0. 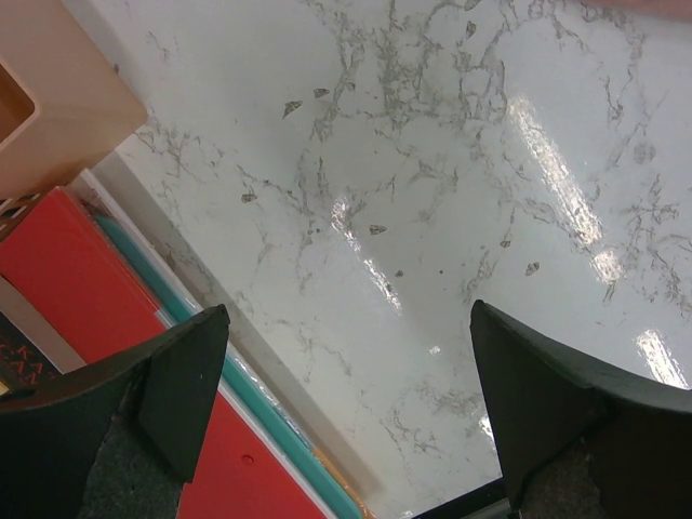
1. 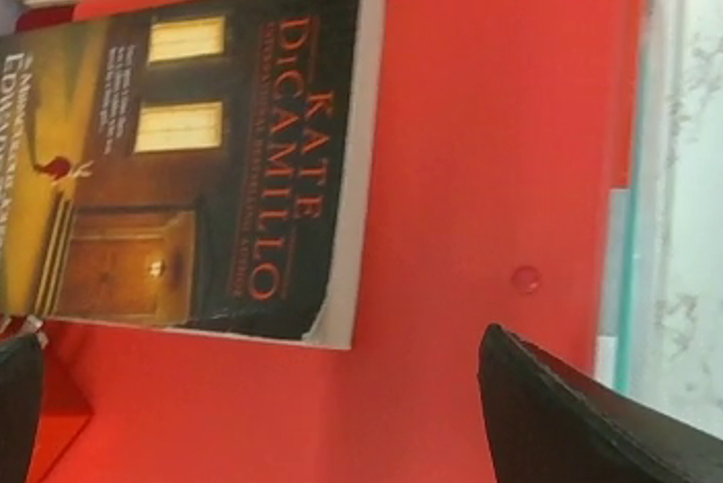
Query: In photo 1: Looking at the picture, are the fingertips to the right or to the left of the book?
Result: right
